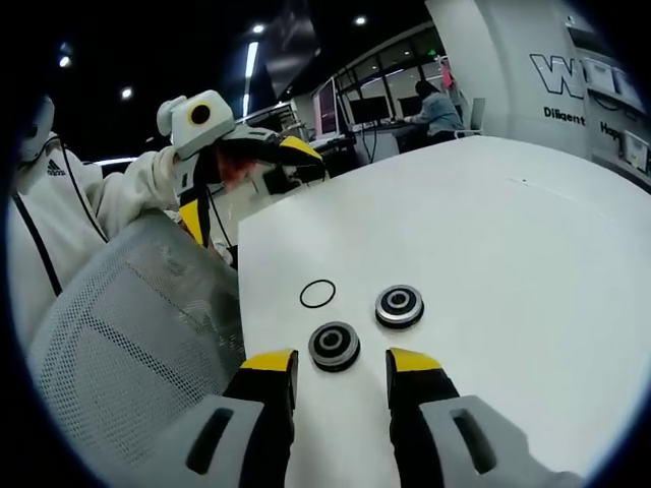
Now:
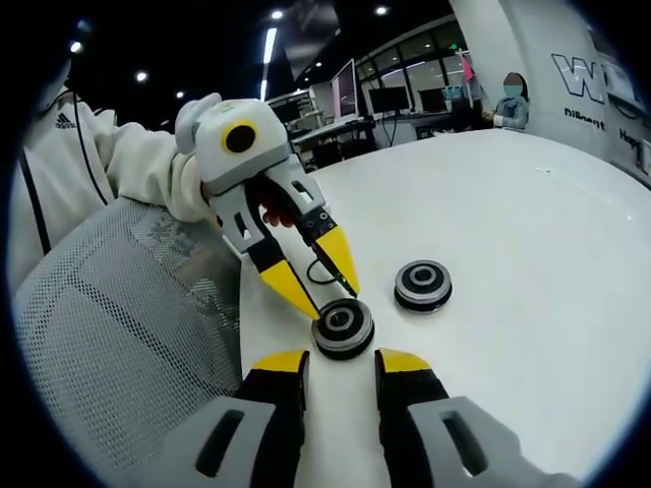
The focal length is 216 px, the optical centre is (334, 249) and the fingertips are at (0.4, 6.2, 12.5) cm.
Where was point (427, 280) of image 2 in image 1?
[402, 303]
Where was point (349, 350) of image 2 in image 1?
[340, 364]
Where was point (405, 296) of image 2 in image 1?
[384, 318]
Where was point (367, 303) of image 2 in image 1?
[353, 325]
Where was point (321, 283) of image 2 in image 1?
[313, 307]
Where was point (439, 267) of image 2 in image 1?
[413, 291]
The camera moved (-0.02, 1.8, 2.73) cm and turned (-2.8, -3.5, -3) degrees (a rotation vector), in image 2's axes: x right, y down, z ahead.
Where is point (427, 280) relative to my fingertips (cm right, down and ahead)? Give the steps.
In image 1: (402, 303)
Lens distortion: too large to triangulate
Depth by eye ≈ 14.1 cm
Right of the camera ≈ 6.5 cm
Down from the camera ≈ 2.1 cm
From the fingertips = (right, down, depth) - fingertips = (6.5, 2.1, 14.1) - (0.4, 6.2, 12.5) = (6.1, -4.1, 1.6) cm
Between the fingers? no
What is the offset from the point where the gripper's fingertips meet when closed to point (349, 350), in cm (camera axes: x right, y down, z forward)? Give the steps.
In image 1: (340, 364)
Lens distortion: small
With the camera's turn undone = (340, 364) rotated by (2.8, 3.5, 3) degrees = (347, 352)
Parallax in x = 347 - 349 = -2 px, too small to triangulate
Depth by eye ≈ 12.2 cm
Right of the camera ≈ 0.9 cm
Down from the camera ≈ 6.2 cm
From the fingertips = (right, down, depth) - fingertips = (0.9, 6.2, 12.2) - (0.4, 6.2, 12.5) = (0.5, 0.0, -0.3) cm
Between the fingers? yes
